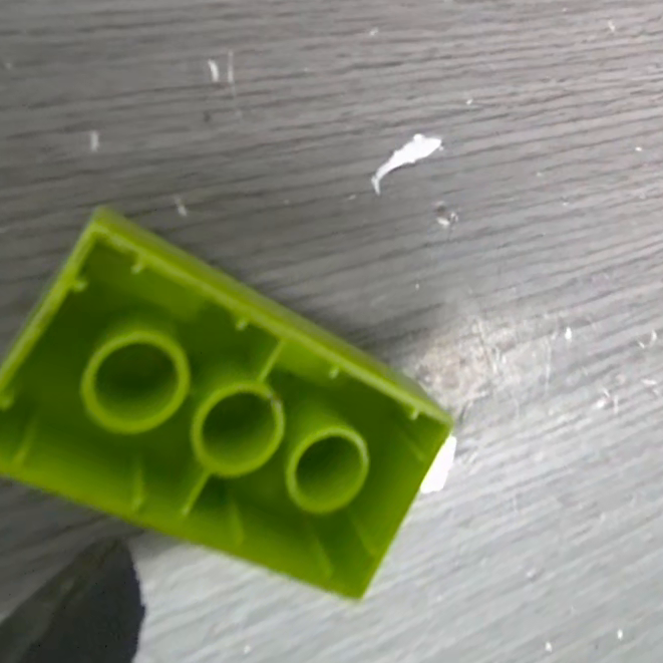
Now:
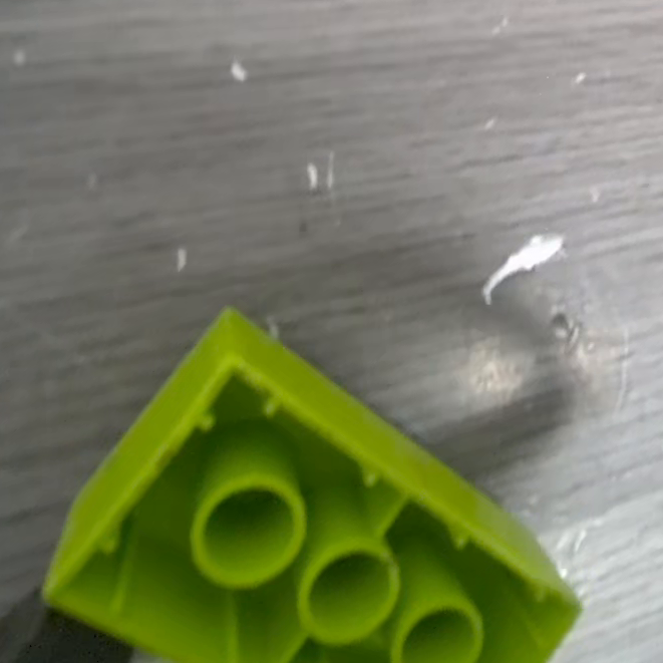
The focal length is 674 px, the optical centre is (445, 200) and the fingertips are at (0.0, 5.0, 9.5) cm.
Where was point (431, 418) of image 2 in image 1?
[329, 294]
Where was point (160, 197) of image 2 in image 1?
[73, 83]
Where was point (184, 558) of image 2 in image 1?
[79, 410]
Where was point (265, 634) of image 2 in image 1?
[175, 481]
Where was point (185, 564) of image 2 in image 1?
[80, 416]
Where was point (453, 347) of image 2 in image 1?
[347, 231]
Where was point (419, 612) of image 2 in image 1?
[307, 442]
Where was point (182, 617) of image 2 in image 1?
[88, 465]
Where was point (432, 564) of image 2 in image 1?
[317, 402]
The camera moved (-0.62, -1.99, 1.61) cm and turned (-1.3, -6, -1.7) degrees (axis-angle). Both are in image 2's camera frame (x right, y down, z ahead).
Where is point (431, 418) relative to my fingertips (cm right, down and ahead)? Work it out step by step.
Match in image 1: (329, 294)
Lens distortion: small
With the camera's turn undone = (329, 294) rotated by (1.3, 6, 1.7) degrees = (398, 275)
Disparity in y = 275 − 418 = -143 px
Pixels from centre = 275 − 200 = 75 px
Depth = (focal length × move down − pixels from centre × move ahead) ÷ disparity = (674 × (-1.99) − 75 × 1.61) ÷ (-143) = (-1341.26 − 120.75) ÷ (-143) = -1462.01 ÷ (-143) = 10.2 cm
Right of the camera ≈ -0.2 cm
Down from the camera ≈ 3.1 cm
Offset = (right, down, depth) − fingertips = (-0.2, 3.1, 10.2) − (0.0, 5.0, 9.5) = (-0.2, -1.9, 0.7) cm
If I closed now, would that point be between the fingertips? maybe
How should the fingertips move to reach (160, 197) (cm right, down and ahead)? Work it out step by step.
Match in image 1: (73, 83)
Lens distortion: small
With the camera's turn undone = (73, 83) rotated by (1.3, 6, 1.7) degrees = (163, 64)
Disparity in y = 64 − 197 = -133 px
Pixels from centre = 64 − 200 = -136 px
Depth = (focal length × move down − pixels from centre × move ahead) ÷ disparity = (674 × (-1.99) − (-136) × 1.61) ÷ (-133) = (-1341.26 − (-218.96)) ÷ (-133) = -1122.3 ÷ (-133) = 8.4 cm
Right of the camera = (x − centre x) × depth ÷ focal length = (160 − 445) × 8.4 ÷ 674 = -3.6 cm
Down from the camera = (y − centre y) × depth ÷ focal length = (197 − 200) × 8.4 ÷ 674 = 0.0 cm
Offset = (right, down, depth) − fingertips = (-3.6, 0.0, 8.4) − (0.0, 5.0, 9.5) = (-3.6, -5.0, -1.1) cm
If I closed now, would that point be between the fingertips? no
